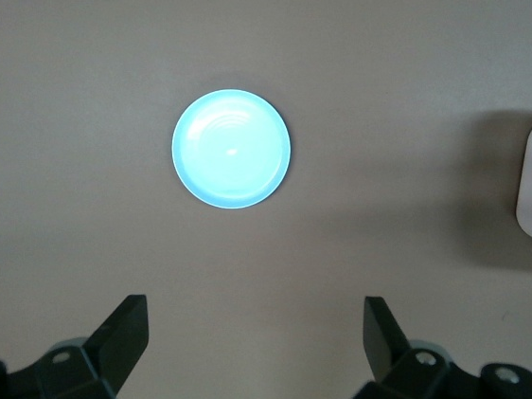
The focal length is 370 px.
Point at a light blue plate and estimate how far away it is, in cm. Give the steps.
Position in the image: (230, 148)
Edges: (171, 149), (291, 149)
Apparent span = 291 - 171 = 120 px
True span ≈ 18.8 cm
Distance = focal length × true span / apparent span = 370 × 18.8 / 120 = 58.0 cm
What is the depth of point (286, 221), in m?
0.597
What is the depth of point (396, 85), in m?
0.570
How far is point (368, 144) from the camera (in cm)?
58.1
